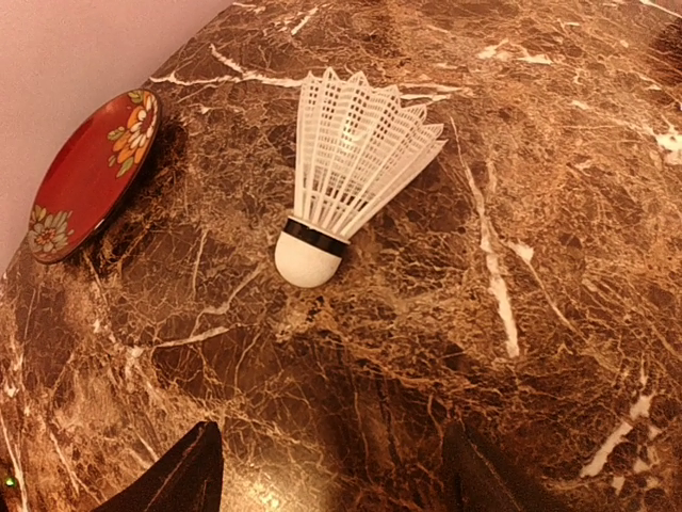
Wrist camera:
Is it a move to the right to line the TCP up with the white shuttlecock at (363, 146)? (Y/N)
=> Y
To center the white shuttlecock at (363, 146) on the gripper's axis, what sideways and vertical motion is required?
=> 1.1 cm right; 6.8 cm up
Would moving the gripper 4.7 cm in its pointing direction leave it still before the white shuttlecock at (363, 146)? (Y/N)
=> Y
